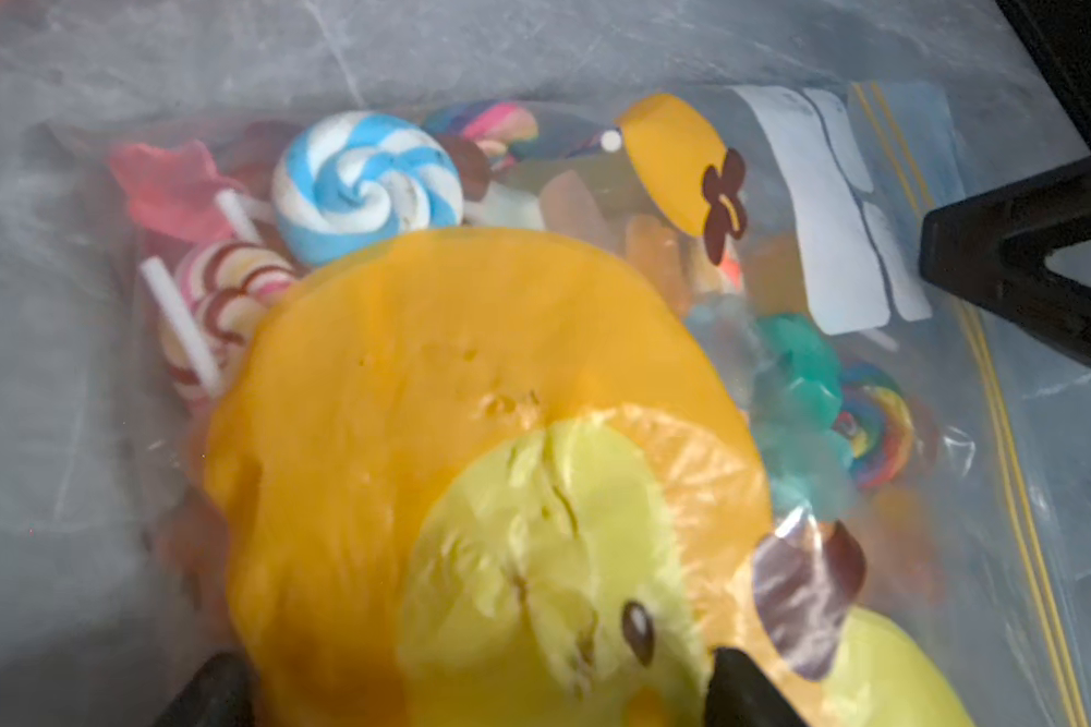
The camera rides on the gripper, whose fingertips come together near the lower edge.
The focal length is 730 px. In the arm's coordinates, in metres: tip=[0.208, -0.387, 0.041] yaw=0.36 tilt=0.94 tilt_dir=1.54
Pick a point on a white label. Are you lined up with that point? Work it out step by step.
White label: pixel (845, 280)
Spot straight below the gripper: (485, 691)
Gap right in the image ~ 0.090 m
Gap up in the image ~ 0.070 m
Image right, in the arm's axes = (cos(yaw), sin(yaw)) = (cos(0.36), sin(0.36)) = (0.936, 0.352)
Image up, in the arm's axes = (-sin(yaw), cos(yaw)) = (-0.352, 0.936)
Move = gap right * image right + gap up * image up = 0.090 * (0.936, 0.352) + 0.070 * (-0.352, 0.936) = (0.060, 0.097) m
New position = tip + move = (0.208, -0.387) + (0.060, 0.097) = (0.268, -0.290) m
Length of the move = sqrt(0.060**2 + 0.097**2) = 0.114 m
Lined up (within 0.02 m)? 0.114 >= 0.02, so no
